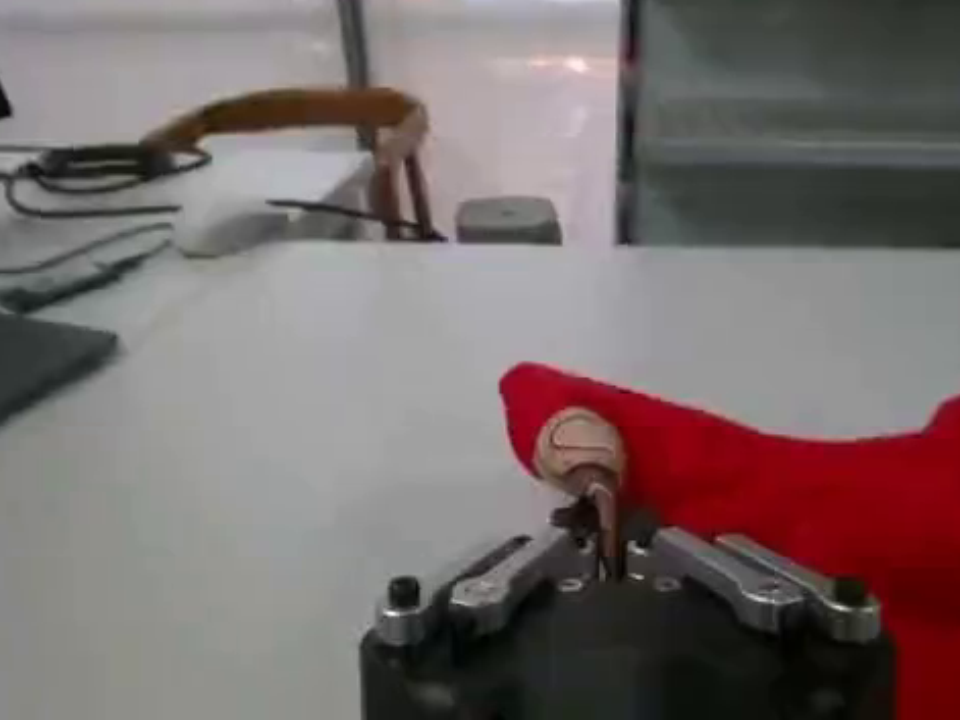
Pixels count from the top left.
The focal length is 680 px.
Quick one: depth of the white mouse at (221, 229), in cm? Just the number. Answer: 59.8
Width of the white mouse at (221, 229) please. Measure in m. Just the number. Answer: 0.052
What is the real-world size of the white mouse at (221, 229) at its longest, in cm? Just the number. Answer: 9.6
